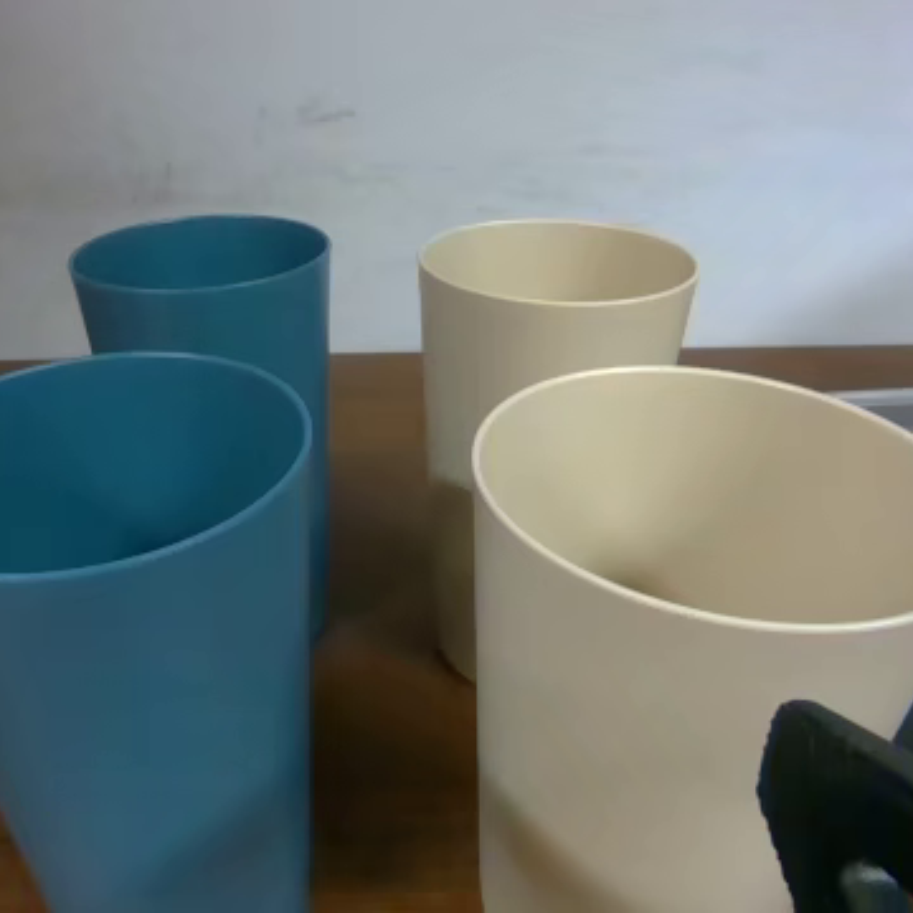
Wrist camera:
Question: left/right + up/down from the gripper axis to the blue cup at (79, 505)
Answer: 7.5 centimeters to the left; 3.1 centimeters down

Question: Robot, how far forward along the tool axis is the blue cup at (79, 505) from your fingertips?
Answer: 11.1 centimeters

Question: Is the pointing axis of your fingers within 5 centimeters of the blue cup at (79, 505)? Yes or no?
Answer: no

